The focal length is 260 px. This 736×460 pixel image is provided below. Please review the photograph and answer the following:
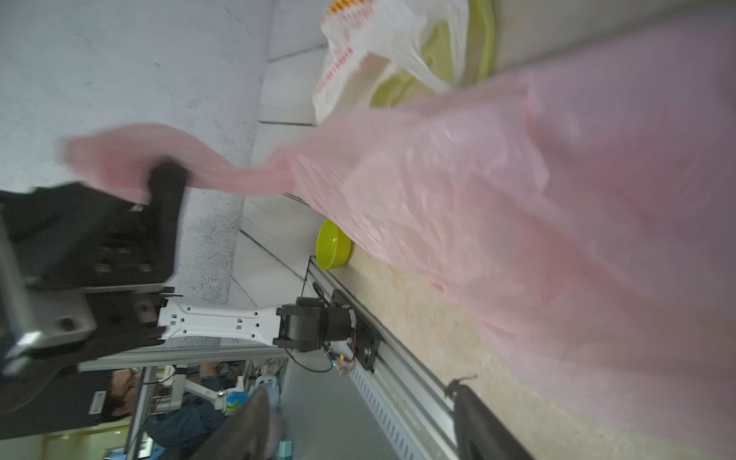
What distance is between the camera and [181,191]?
14.2 cm

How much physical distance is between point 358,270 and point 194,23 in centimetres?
66.3

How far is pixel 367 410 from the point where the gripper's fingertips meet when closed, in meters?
0.410

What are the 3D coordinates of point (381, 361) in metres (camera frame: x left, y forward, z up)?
(-0.030, 0.436, -0.187)

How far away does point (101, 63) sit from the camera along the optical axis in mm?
522

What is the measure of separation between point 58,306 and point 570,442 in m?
0.359

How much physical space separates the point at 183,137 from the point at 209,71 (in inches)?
26.26

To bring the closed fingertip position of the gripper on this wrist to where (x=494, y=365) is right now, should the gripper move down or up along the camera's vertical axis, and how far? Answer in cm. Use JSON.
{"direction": "down", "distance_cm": 7.3}

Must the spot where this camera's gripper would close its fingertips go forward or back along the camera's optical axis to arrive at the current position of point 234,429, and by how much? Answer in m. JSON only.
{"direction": "back", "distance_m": 0.023}

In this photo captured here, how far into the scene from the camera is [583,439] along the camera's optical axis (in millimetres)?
212

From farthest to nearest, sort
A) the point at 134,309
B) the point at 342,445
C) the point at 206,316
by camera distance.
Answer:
1. the point at 342,445
2. the point at 206,316
3. the point at 134,309

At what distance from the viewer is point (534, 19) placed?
0.290 meters

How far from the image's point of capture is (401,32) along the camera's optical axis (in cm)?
33.5

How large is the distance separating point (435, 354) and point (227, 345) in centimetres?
59.5

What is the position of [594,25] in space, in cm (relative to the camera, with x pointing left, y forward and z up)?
(-21.4, 23.9, 18.7)

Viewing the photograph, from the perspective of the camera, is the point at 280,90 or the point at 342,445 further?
the point at 280,90

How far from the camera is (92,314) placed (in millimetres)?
134

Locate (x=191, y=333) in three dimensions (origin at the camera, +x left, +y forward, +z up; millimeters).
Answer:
(266, 398, -131)

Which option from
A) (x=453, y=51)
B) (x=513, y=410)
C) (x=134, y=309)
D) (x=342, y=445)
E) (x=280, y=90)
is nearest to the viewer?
(x=134, y=309)

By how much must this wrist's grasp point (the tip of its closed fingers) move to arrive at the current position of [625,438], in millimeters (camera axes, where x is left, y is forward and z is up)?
(-196, 97, -86)

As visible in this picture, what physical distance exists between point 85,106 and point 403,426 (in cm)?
80.5

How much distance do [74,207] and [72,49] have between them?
0.659 meters

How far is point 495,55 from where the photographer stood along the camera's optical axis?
0.325m

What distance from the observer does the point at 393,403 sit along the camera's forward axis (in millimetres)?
395

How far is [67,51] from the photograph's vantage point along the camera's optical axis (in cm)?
49.5

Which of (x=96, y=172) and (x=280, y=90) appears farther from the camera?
(x=280, y=90)
